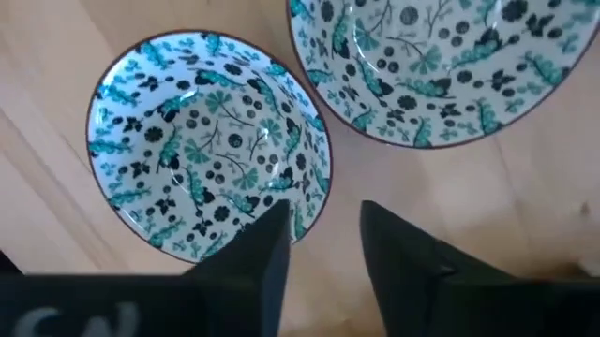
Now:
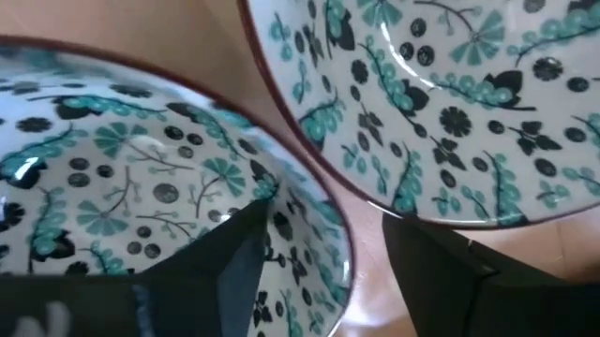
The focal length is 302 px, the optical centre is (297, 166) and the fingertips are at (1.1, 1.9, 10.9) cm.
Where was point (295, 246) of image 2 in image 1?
[305, 171]
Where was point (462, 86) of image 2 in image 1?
[415, 85]
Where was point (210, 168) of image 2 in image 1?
[263, 126]
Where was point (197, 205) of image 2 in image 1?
[251, 151]
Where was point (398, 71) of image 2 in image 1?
[375, 74]
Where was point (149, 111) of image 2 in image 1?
[237, 85]
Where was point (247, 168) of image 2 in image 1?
[284, 124]
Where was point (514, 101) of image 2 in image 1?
[444, 94]
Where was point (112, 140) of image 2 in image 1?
[214, 102]
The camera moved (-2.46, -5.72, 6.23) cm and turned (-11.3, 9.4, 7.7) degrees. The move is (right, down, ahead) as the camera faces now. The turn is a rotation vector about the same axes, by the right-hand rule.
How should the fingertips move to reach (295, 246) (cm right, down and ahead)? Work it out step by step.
Match in image 1: (305, 171)
Lens distortion: small
Without the rotation = (305, 171) rotated by (11.3, -9.4, -7.7) degrees = (251, 113)
Shift in y = 113 - 246 = -133 px
Pixels from centre = 113 - 166 = -53 px
Depth = (focal length * move down - pixels from centre * move ahead) / shift = (302 * (-5.72) - (-53) * 6.23) / (-133) = (-1727.44 - (-330.19)) / (-133) = -1397.25 / (-133) = 10.5 cm
Right of the camera = (x - centre x) * depth / focal length = (295 - 297) * 10.5 / 302 = -0.1 cm
Down from the camera = (y - centre y) * depth / focal length = (246 - 166) * 10.5 / 302 = 2.8 cm
From the fingertips = (right, down, depth) - fingertips = (-0.1, 2.8, 10.5) - (1.1, 1.9, 10.9) = (-1.2, 0.9, -0.4) cm
Between the fingers? yes
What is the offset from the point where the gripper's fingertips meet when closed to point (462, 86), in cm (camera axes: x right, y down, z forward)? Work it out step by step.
Match in image 1: (415, 85)
Lens distortion: small
Without the rotation = (415, 85) rotated by (11.3, -9.4, -7.7) degrees = (352, 10)
Shift in x = 352 - 462 = -110 px
Pixels from centre = 352 - 297 = 55 px
Depth = (focal length * move right - pixels from centre * move ahead) / shift = (302 * (-2.46) - 55 * 6.23) / (-110) = (-742.92 - 342.65) / (-110) = -1085.57 / (-110) = 9.9 cm
Right of the camera = (x - centre x) * depth / focal length = (462 - 297) * 9.9 / 302 = 5.4 cm
Down from the camera = (y - centre y) * depth / focal length = (86 - 166) * 9.9 / 302 = -2.6 cm
From the fingertips = (right, down, depth) - fingertips = (5.4, -2.6, 9.9) - (1.1, 1.9, 10.9) = (4.3, -4.5, -1.0) cm
Between the fingers? no
